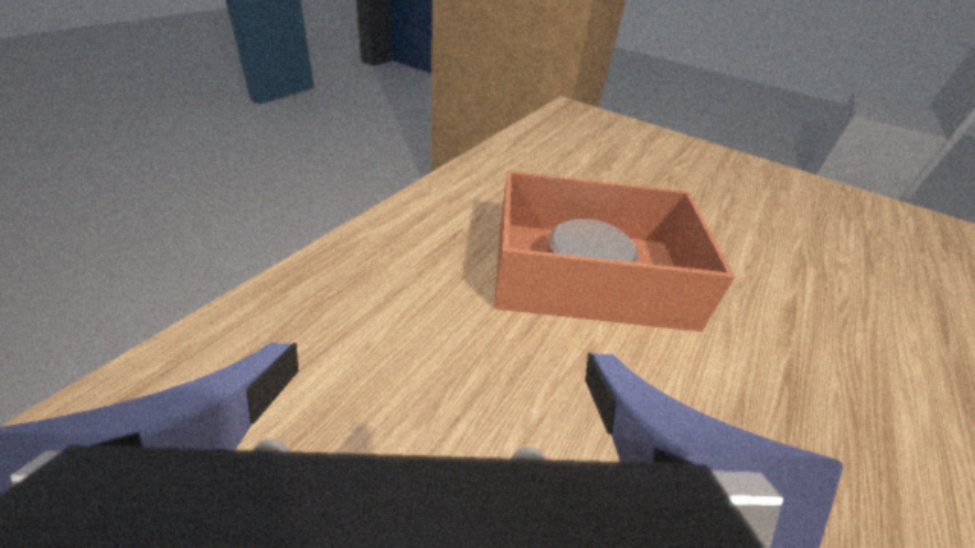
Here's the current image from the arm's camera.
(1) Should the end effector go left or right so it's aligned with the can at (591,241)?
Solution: right
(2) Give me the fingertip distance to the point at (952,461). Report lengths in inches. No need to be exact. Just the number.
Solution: 17
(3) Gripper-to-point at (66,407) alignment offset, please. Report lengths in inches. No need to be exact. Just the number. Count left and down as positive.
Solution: (10, 4)
